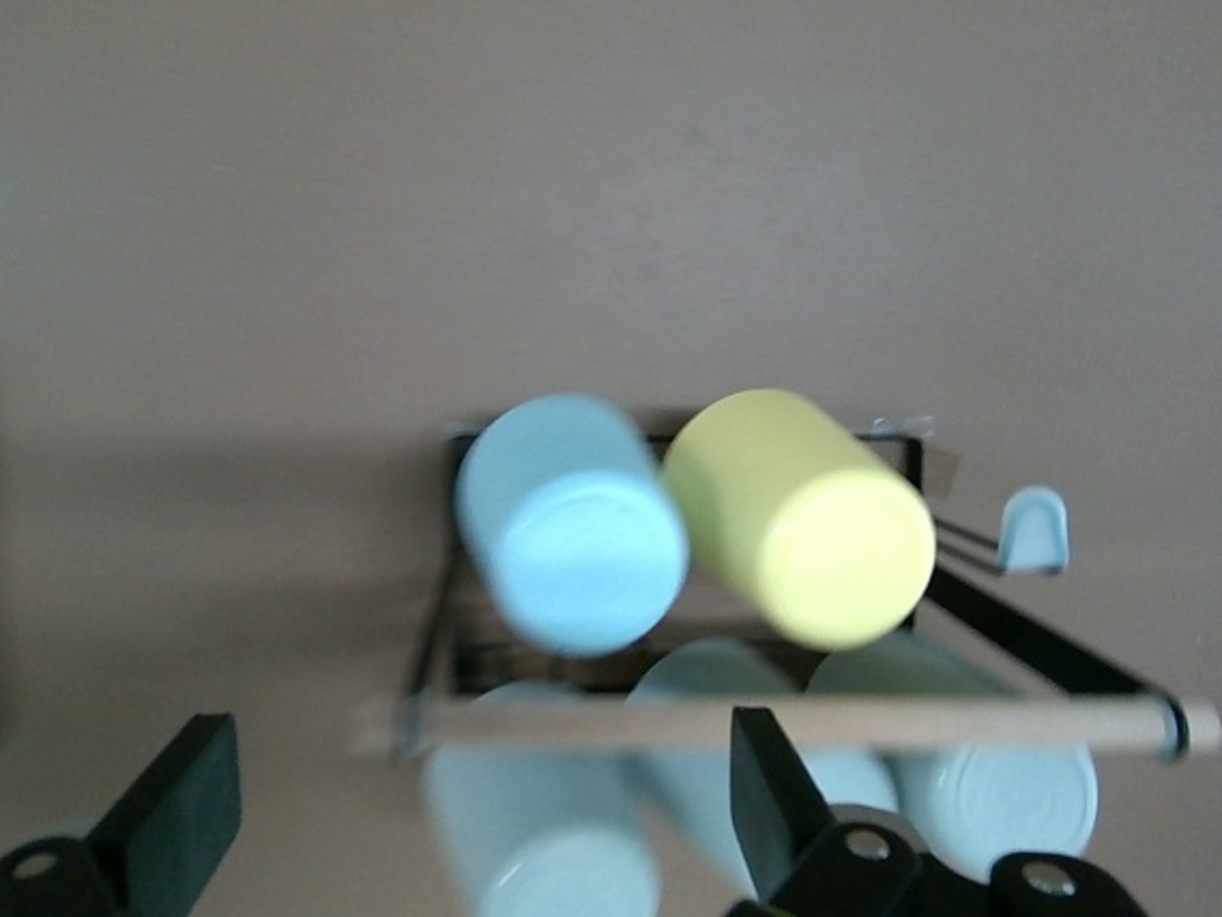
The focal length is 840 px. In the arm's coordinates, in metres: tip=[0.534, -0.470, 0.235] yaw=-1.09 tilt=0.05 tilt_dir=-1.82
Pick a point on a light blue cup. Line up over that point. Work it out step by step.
Light blue cup: pixel (574, 535)
Spot straight below the gripper: (495, 593)
Error right in the image ≈ 0.023 m
Error up in the image ≈ 0.016 m
Image right, in the arm's axes = (cos(yaw), sin(yaw)) = (cos(-1.09), sin(-1.09)) = (0.462, -0.887)
Image up, in the arm's axes = (-sin(yaw), cos(yaw)) = (0.887, 0.462)
Move = error right × image right + error up × image up = 0.023 × (0.462, -0.887) + 0.016 × (0.887, 0.462) = (0.025, -0.013) m
Target = tip + move = (0.534, -0.470) + (0.025, -0.013) = (0.559, -0.483) m
Distance to move = √(0.025² + (-0.013)²) = 0.028 m
Lined up before the move (within 0.02 m)? 0.028 ≥ 0.02, so no
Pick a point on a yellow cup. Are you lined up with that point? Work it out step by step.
Yellow cup: pixel (804, 520)
Spot straight below the gripper: (495, 593)
Error right in the image ≈ 0.089 m
Error up in the image ≈ 0.020 m
Image right, in the arm's axes = (cos(yaw), sin(yaw)) = (cos(-1.09), sin(-1.09)) = (0.462, -0.887)
Image up, in the arm's axes = (-sin(yaw), cos(yaw)) = (0.887, 0.462)
Move = error right × image right + error up × image up = 0.089 × (0.462, -0.887) + 0.020 × (0.887, 0.462) = (0.059, -0.070) m
Target = tip + move = (0.534, -0.470) + (0.059, -0.070) = (0.593, -0.540) m
Distance to move = √(0.059² + (-0.070)²) = 0.092 m
Lined up (within 0.02 m)? 0.092 ≥ 0.02, so no
